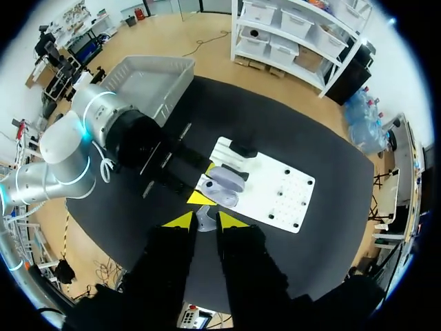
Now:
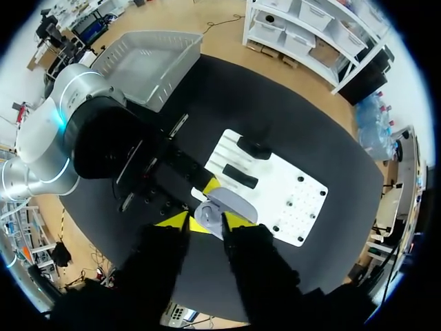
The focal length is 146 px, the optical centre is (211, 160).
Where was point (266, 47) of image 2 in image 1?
[253, 61]
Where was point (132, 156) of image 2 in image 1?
[154, 152]
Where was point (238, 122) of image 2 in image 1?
[230, 129]
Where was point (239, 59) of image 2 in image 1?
[229, 75]
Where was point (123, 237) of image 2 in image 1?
[134, 238]
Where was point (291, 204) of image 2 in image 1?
[281, 194]
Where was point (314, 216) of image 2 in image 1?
[305, 204]
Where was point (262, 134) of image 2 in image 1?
[249, 138]
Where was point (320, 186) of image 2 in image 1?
[307, 177]
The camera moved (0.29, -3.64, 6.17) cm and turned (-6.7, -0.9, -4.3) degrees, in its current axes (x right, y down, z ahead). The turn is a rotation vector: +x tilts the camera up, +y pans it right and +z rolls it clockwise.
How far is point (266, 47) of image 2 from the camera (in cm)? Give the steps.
Match in image 1: (253, 61)
Lens distortion: too large to triangulate
Depth ~ 113.5 cm
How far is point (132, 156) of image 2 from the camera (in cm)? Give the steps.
Match in image 1: (154, 152)
Lens distortion: too large to triangulate
Depth ~ 13.0 cm
